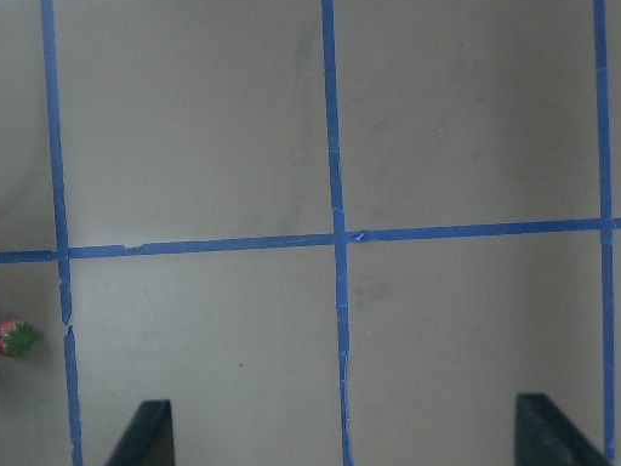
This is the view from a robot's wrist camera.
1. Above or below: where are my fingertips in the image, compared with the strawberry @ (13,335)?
Below.
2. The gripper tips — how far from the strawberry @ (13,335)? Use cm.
40.0 centimeters.
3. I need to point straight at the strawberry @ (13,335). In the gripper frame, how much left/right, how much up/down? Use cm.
Left 25.2 centimeters and down 8.2 centimeters.
